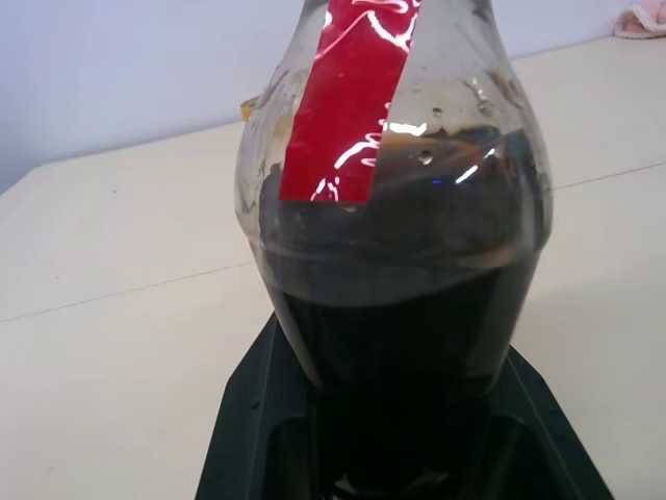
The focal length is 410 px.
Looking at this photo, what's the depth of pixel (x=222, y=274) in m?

0.255

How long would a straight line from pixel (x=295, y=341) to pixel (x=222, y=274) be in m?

0.199

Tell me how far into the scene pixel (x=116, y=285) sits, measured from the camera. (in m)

0.269

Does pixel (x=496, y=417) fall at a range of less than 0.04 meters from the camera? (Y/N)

N

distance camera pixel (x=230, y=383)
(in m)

0.066

